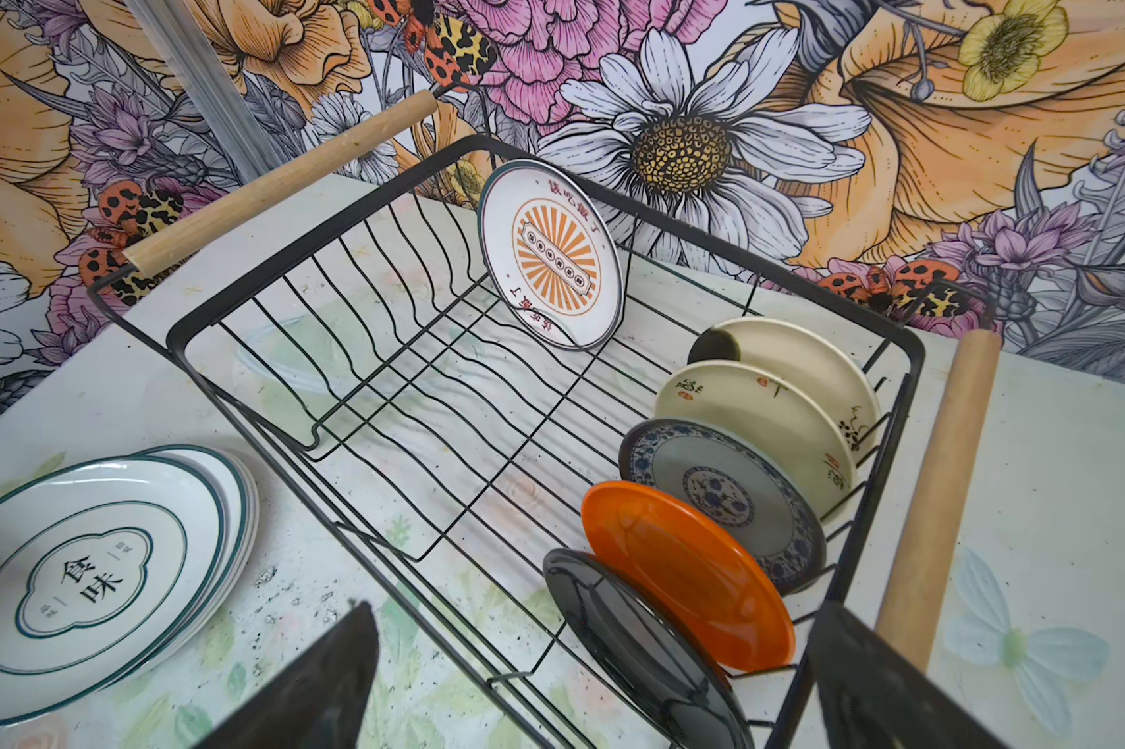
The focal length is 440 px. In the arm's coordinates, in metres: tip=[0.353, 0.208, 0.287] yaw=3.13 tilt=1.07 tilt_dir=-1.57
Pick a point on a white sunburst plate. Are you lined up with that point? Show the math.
White sunburst plate: at (550, 256)
Where the gripper would land if lowered straight down: (598, 680)
Offset right in the picture ≈ -0.044 m
Offset up in the picture ≈ 0.329 m
Picture right, in the arm's axes = (cos(yaw), sin(yaw)) = (cos(3.13), sin(3.13)) = (-1.000, 0.012)
Picture up, in the arm's axes = (-sin(yaw), cos(yaw)) = (-0.012, -1.000)
Move = offset right × picture right + offset up × picture up = -0.044 × (-1.000, 0.012) + 0.329 × (-0.012, -1.000) = (0.040, -0.330) m
New position = tip + move = (0.353, 0.208) + (0.040, -0.330) = (0.393, -0.122) m
Length of the move = √(0.040² + (-0.330)²) = 0.332 m
Lined up (within 0.02 m)? 0.332 ≥ 0.02, so no
